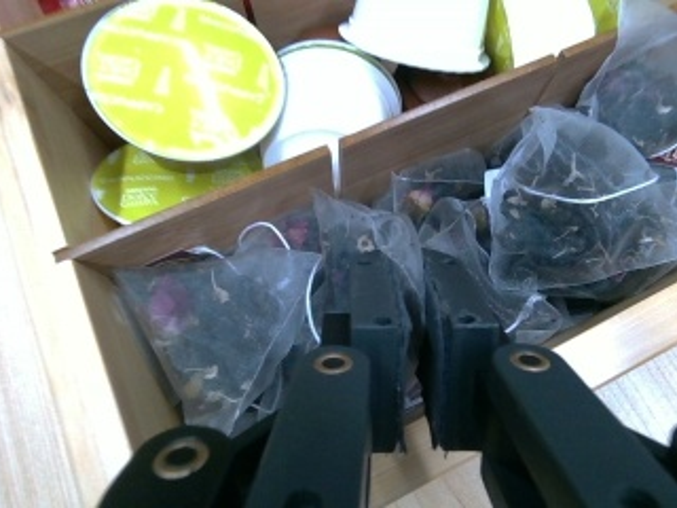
depth at the wooden divider near <424, 128>	12 cm
depth at the green capsule near <183, 77>	13 cm
depth at the surface at <26, 255>	11 cm
